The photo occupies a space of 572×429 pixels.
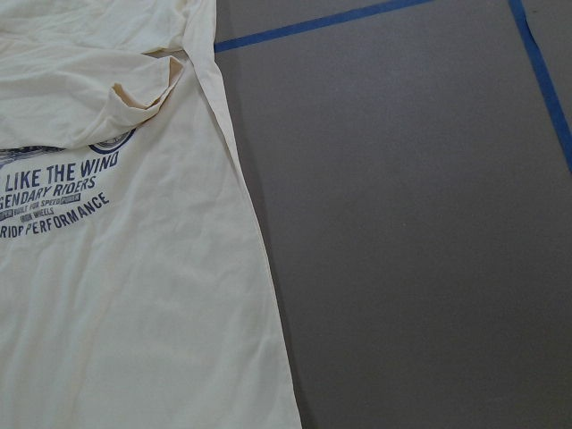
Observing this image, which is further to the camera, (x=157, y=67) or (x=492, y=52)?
(x=157, y=67)

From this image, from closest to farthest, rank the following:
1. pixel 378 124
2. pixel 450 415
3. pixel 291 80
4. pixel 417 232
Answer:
pixel 450 415 → pixel 417 232 → pixel 378 124 → pixel 291 80

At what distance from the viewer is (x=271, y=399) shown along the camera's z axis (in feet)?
0.94

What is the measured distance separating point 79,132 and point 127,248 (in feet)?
0.38

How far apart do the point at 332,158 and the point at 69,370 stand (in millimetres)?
260

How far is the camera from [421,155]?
1.042 feet

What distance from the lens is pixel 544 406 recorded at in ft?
0.85

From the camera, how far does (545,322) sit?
0.895 feet

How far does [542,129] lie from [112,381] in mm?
372

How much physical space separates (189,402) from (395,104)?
0.28m

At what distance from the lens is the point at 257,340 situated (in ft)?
0.98

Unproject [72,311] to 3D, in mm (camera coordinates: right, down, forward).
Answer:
(-169, 78, 327)

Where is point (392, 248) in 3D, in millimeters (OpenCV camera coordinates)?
(77, 26, 303)

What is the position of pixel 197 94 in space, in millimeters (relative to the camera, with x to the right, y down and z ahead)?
(-79, -104, 362)

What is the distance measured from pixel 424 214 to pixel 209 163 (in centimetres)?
17.5

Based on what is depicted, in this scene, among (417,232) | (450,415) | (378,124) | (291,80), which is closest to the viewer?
(450,415)

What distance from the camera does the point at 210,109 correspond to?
0.35 meters

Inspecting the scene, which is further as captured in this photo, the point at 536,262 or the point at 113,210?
the point at 113,210

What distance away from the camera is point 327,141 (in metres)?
0.33

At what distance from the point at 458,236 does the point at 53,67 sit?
0.39m

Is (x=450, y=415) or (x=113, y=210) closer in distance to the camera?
(x=450, y=415)

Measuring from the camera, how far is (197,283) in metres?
0.32

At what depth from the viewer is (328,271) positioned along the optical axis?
0.31 m
